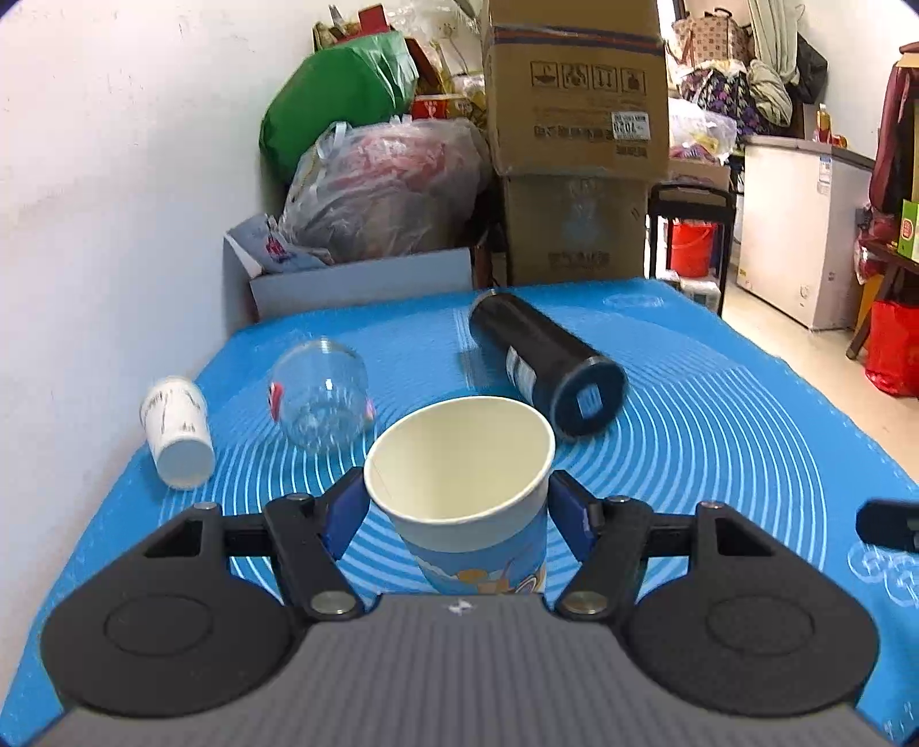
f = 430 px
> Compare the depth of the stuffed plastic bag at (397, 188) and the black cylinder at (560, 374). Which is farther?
The stuffed plastic bag.
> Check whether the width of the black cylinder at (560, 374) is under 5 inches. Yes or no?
Yes.
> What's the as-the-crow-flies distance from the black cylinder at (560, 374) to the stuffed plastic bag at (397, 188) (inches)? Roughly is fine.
19 inches.
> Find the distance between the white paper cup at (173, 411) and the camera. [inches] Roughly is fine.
11 inches.
